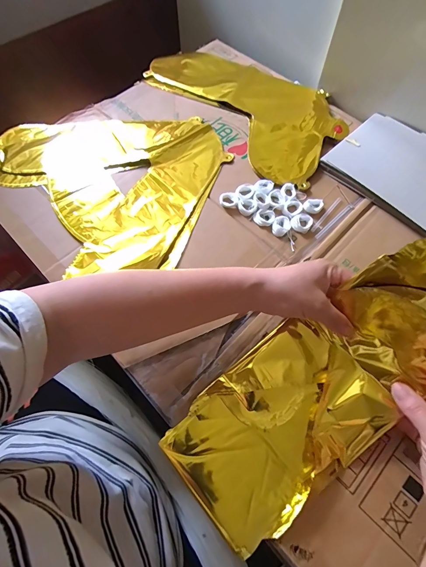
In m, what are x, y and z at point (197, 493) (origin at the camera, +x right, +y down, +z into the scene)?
(-0.016, 0.216, 0.315)

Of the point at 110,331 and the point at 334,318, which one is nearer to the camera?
the point at 110,331

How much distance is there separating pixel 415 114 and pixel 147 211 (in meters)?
0.500

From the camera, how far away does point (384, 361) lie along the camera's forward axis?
0.324m

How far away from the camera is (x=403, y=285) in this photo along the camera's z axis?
28.3 cm

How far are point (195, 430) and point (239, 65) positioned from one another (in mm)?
678

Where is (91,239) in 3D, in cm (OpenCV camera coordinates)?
(-17.3, -6.3, 43.5)

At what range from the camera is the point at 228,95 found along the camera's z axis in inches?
22.77

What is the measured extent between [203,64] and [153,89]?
12.8 cm

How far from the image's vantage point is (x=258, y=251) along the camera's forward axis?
0.429 meters

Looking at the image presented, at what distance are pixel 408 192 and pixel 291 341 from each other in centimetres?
31.7

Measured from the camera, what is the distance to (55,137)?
20.71 inches

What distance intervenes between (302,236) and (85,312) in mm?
313

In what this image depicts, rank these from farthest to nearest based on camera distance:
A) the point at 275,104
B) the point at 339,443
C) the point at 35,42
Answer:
1. the point at 35,42
2. the point at 275,104
3. the point at 339,443

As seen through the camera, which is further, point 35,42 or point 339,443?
point 35,42

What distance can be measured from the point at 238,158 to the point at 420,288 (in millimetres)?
349

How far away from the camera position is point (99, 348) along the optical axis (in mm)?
297

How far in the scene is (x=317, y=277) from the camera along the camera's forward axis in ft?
1.046

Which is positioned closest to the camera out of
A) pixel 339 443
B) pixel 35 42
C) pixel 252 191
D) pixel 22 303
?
pixel 22 303

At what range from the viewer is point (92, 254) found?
42.7cm

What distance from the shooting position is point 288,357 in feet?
1.169

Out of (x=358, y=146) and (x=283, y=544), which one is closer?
(x=283, y=544)

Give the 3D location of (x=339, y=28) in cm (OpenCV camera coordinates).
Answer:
(20.9, -42.0, 50.4)
